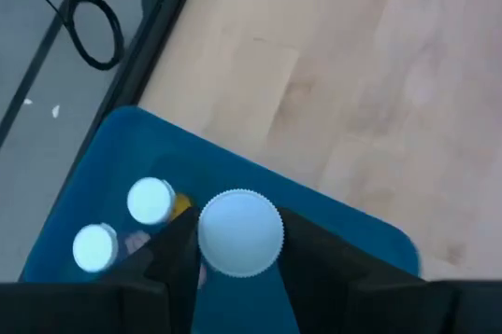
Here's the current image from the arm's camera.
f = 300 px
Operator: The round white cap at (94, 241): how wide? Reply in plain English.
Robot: Roughly 1.0 inches.
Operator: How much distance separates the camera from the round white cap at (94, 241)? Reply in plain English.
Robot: It's about 6.7 inches away.
